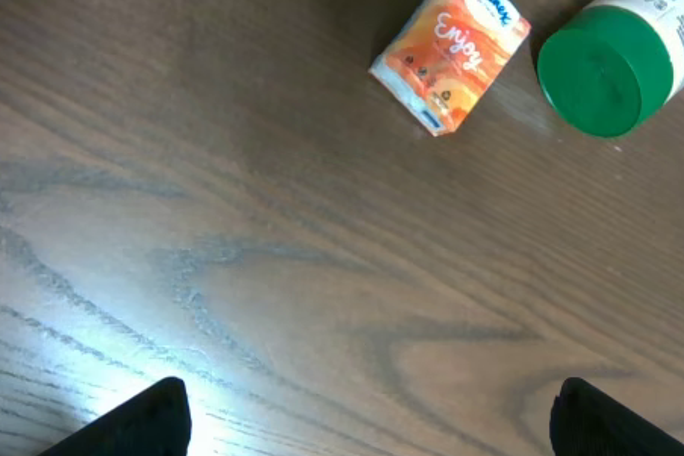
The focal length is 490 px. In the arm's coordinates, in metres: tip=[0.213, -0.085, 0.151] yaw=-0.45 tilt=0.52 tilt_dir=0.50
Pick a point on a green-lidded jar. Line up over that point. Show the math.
Green-lidded jar: at (645, 38)
Spot straight below the gripper: (265, 284)
Error right in the image ≈ 0.169 m
Error up in the image ≈ 0.121 m
Image right, in the arm's axes = (cos(yaw), sin(yaw)) = (cos(-0.45), sin(-0.45)) = (0.900, -0.435)
Image up, in the arm's axes = (-sin(yaw), cos(yaw)) = (0.435, 0.900)
Move = error right × image right + error up × image up = 0.169 × (0.900, -0.435) + 0.121 × (0.435, 0.900) = (0.205, 0.035) m
New position = tip + move = (0.213, -0.085) + (0.205, 0.035) = (0.418, -0.050) m
Length of the move = √(0.205² + 0.035²) = 0.208 m
Lined up before the move (within 0.02 m)? 0.208 ≥ 0.02, so no
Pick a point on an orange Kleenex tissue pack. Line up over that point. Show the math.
Orange Kleenex tissue pack: at (441, 64)
Spot straight below the gripper: (265, 284)
Error right in the image ≈ 0.080 m
Error up in the image ≈ 0.108 m
Image right, in the arm's axes = (cos(yaw), sin(yaw)) = (cos(-0.45), sin(-0.45)) = (0.900, -0.435)
Image up, in the arm's axes = (-sin(yaw), cos(yaw)) = (0.435, 0.900)
Move = error right × image right + error up × image up = 0.080 × (0.900, -0.435) + 0.108 × (0.435, 0.900) = (0.119, 0.062) m
New position = tip + move = (0.213, -0.085) + (0.119, 0.062) = (0.332, -0.023) m
Length of the move = √(0.119² + 0.062²) = 0.134 m
Lined up before the move (within 0.02 m)? 0.134 ≥ 0.02, so no
